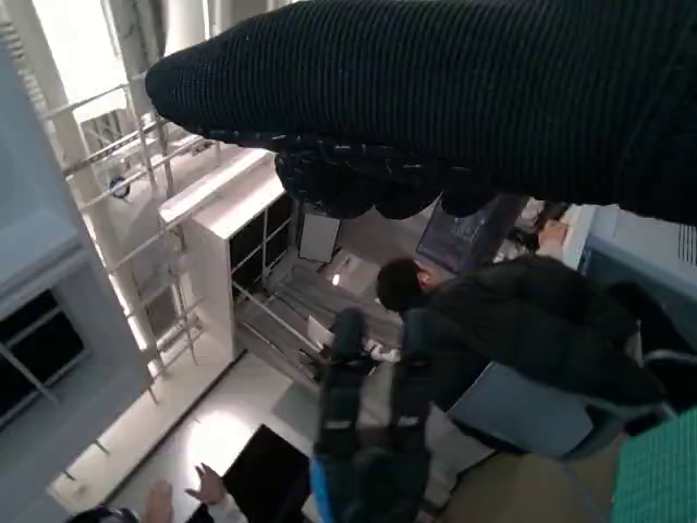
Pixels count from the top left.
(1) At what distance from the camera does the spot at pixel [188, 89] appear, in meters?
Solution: Along the camera's viewing axis, the spot at pixel [188, 89] is 0.073 m out.
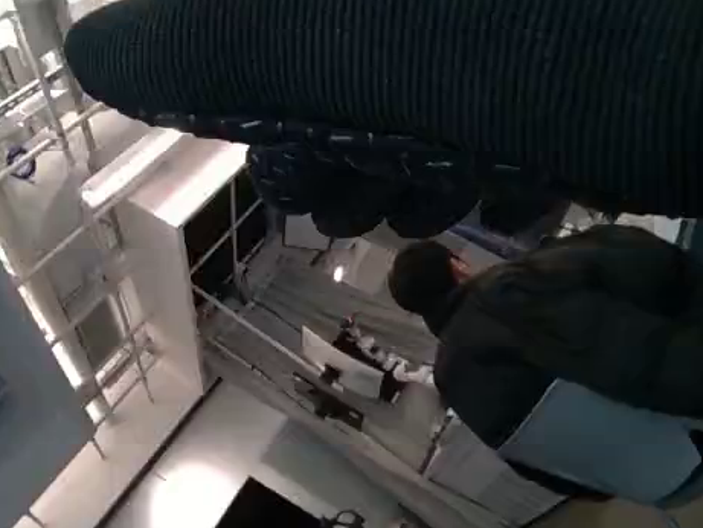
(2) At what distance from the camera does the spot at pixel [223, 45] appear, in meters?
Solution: Along the camera's viewing axis, the spot at pixel [223, 45] is 0.083 m out.
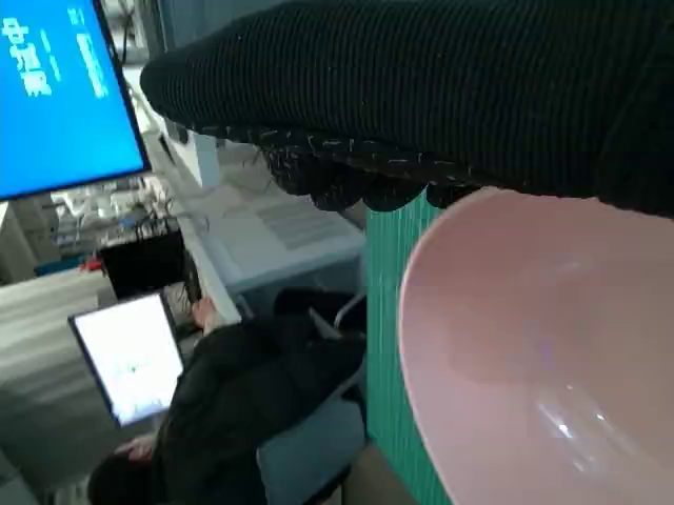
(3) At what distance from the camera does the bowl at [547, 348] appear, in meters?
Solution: Along the camera's viewing axis, the bowl at [547, 348] is 0.198 m out.
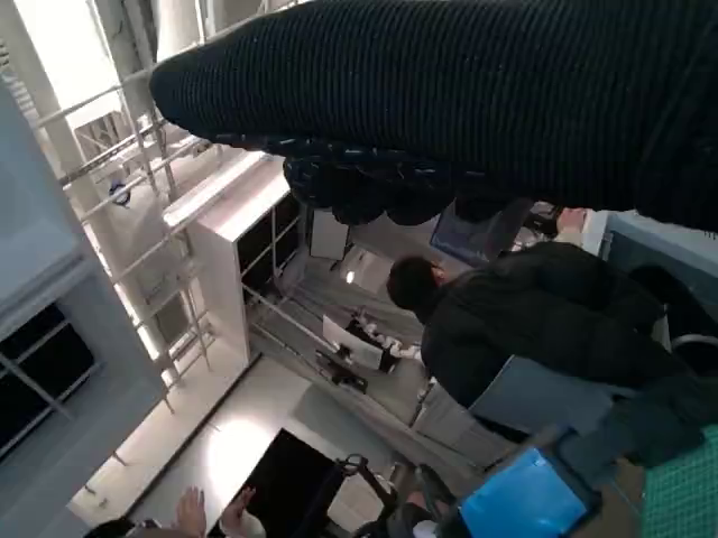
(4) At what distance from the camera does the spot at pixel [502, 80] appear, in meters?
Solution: Along the camera's viewing axis, the spot at pixel [502, 80] is 0.065 m out.
